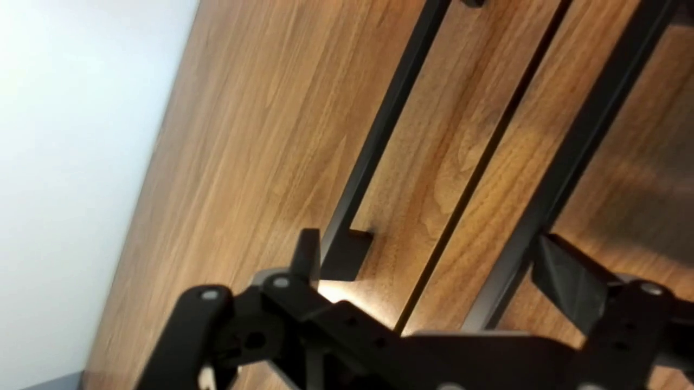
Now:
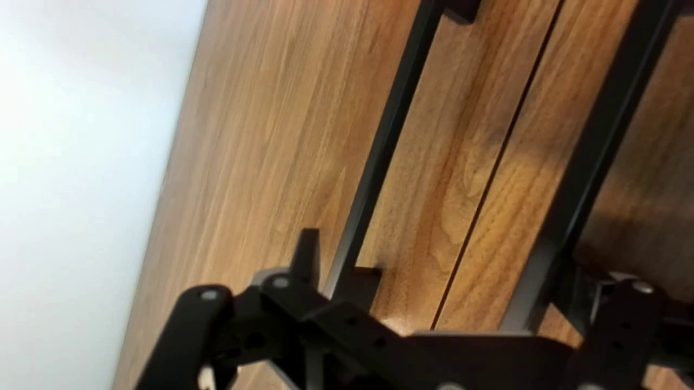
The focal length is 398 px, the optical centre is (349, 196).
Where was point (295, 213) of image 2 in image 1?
[293, 176]
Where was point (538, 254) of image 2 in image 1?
[521, 229]
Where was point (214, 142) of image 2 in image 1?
[214, 101]
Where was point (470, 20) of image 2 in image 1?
[479, 3]
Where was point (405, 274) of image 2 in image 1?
[395, 239]
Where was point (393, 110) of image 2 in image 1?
[399, 84]
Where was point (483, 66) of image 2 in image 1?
[488, 50]
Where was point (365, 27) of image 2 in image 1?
[377, 0]
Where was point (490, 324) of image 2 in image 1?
[475, 286]
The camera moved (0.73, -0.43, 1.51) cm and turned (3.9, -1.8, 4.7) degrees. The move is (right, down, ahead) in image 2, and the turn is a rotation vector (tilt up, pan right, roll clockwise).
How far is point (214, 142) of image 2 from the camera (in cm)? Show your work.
In image 1: (214, 101)
Lens distortion: small
Without the rotation = (214, 101) rotated by (-3.9, 1.8, -4.7) degrees = (223, 141)
Disparity in x = 223 - 214 = 9 px, too small to triangulate
Depth by eye ~ 50.8 cm
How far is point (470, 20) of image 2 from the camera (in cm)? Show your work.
In image 1: (479, 3)
Lens distortion: small
Without the rotation = (479, 3) rotated by (-3.9, 1.8, -4.7) degrees = (474, 24)
Disparity in x = 474 - 470 = 4 px, too small to triangulate
Depth by eye ~ 21.7 cm
